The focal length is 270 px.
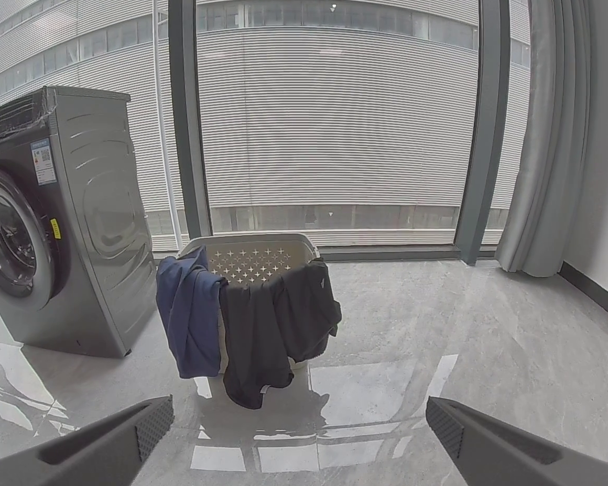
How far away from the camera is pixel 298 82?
1184 millimetres

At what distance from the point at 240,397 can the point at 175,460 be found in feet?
0.763

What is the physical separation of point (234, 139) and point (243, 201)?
31.9 centimetres

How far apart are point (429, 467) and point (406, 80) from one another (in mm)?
1522

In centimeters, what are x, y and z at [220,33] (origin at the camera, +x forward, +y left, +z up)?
(105.8, 37.3, 97.5)

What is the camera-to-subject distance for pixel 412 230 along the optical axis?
60.14 inches

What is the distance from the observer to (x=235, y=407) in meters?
0.642

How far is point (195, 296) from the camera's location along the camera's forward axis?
0.568 m

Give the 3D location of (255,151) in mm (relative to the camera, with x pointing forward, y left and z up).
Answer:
(1293, 233, 451)

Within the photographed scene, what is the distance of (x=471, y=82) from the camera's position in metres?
1.216

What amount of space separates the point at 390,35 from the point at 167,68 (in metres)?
1.054

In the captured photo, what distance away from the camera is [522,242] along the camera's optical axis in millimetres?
1234

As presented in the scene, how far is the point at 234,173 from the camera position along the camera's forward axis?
4.351ft

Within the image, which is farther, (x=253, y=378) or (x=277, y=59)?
(x=277, y=59)

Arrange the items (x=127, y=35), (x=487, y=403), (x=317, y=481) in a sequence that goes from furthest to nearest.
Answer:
(x=127, y=35), (x=487, y=403), (x=317, y=481)

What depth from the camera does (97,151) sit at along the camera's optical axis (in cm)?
65.5

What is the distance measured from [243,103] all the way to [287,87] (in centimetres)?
21.7

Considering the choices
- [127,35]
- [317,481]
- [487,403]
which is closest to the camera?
[317,481]

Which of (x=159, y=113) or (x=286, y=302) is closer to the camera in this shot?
(x=286, y=302)

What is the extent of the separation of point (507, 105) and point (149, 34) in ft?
6.003

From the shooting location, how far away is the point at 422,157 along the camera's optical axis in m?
1.365

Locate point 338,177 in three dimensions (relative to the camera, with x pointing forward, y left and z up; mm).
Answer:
(1378, -178, 333)

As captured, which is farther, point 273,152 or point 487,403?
point 273,152
